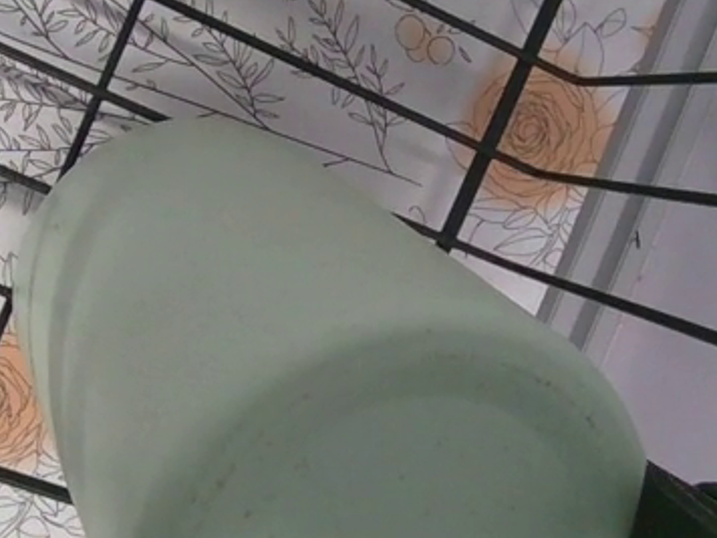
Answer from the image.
1. Please tell me the depth of the mint green cup located at [329, 446] as seen from the camera. Use m.
0.087 m
2. Compute the depth of the spot at pixel [371, 25] in camera coordinates. Use m.
0.241 m
3. Next: the spot at pixel [611, 258] or the spot at pixel [174, 21], which is closer to the camera?
the spot at pixel [174, 21]
4. Identify whichever of the spot at pixel [210, 526] and the spot at pixel [19, 33] lies farther from the camera.
the spot at pixel [19, 33]
5. Do you think the spot at pixel [317, 351] or the spot at pixel [488, 260] is closer to the camera?
the spot at pixel [317, 351]
6. What's the spatial distance between the mint green cup located at [329, 446] and the spot at pixel [210, 526] in m?
0.014 m
